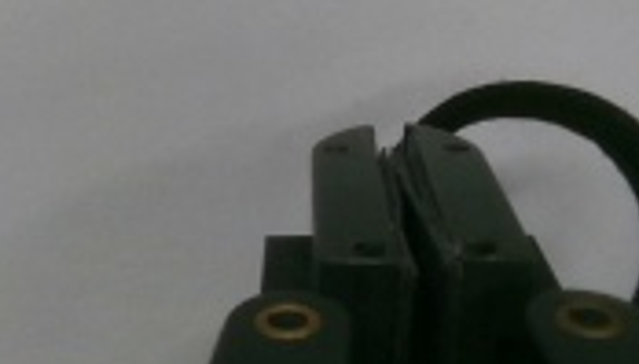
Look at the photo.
Input: i need the depth for the spot at pixel x=420, y=325
[1] 18.1 cm [2] 8.7 cm
Output: 2
Input: Is the spot at pixel x=115, y=20 more than 12 cm from where the picture was taken?
[1] No [2] Yes
Output: 2
Input: More than 30 cm between the camera and the spot at pixel x=214, y=108?
[1] Yes [2] No
Output: 2
Input: What's the range from the camera to the spot at pixel x=181, y=193?
[1] 6.8 cm [2] 13.9 cm [3] 28.1 cm [4] 3.4 cm
Output: 2
Input: When you look at this picture and think about how far things are from the camera, which would you say is nearer, the spot at pixel x=615, y=12 or the spot at pixel x=27, y=240?
[1] the spot at pixel x=27, y=240 [2] the spot at pixel x=615, y=12
Output: 1
Input: Work out how far the spot at pixel x=336, y=108 is from the camera's viewpoint.
[1] 29.3 cm [2] 14.7 cm [3] 58.2 cm [4] 7.4 cm
Output: 2
